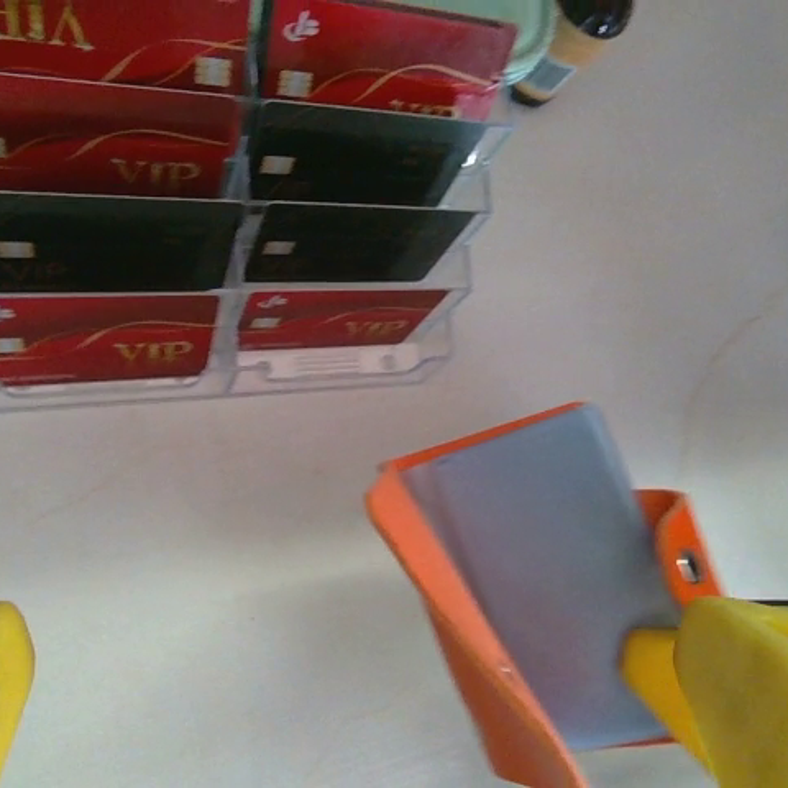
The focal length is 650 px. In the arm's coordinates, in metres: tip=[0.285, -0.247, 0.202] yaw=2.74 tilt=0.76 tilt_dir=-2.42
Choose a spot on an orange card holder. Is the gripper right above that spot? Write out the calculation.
Orange card holder: pixel (537, 575)
Spot straight below the gripper: (179, 573)
Gap right in the image ≈ 0.089 m
Gap up in the image ≈ 0.002 m
Image right, in the arm's axes = (cos(yaw), sin(yaw)) = (cos(2.74), sin(2.74)) = (-0.920, 0.391)
Image up, in the arm's axes = (-sin(yaw), cos(yaw)) = (-0.391, -0.920)
Move = gap right × image right + gap up × image up = 0.089 × (-0.920, 0.391) + 0.002 × (-0.391, -0.920) = (-0.083, 0.033) m
Target = tip + move = (0.285, -0.247) + (-0.083, 0.033) = (0.202, -0.214) m
Length of the move = √((-0.083)² + 0.033²) = 0.089 m
Lined up (within 0.02 m)? 0.089 ≥ 0.02, so no
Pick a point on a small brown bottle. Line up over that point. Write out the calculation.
Small brown bottle: pixel (573, 33)
Spot straight below the gripper: (179, 573)
Gap right in the image ≈ 0.169 m
Gap up in the image ≈ 0.254 m
Image right, in the arm's axes = (cos(yaw), sin(yaw)) = (cos(2.74), sin(2.74)) = (-0.920, 0.391)
Image up, in the arm's axes = (-sin(yaw), cos(yaw)) = (-0.391, -0.920)
Move = gap right × image right + gap up × image up = 0.169 × (-0.920, 0.391) + 0.254 × (-0.391, -0.920) = (-0.255, -0.168) m
Target = tip + move = (0.285, -0.247) + (-0.255, -0.168) = (0.030, -0.415) m
Length of the move = √((-0.255)² + (-0.168)²) = 0.305 m
Lined up already (within 0.02 m)? 0.305 ≥ 0.02, so no
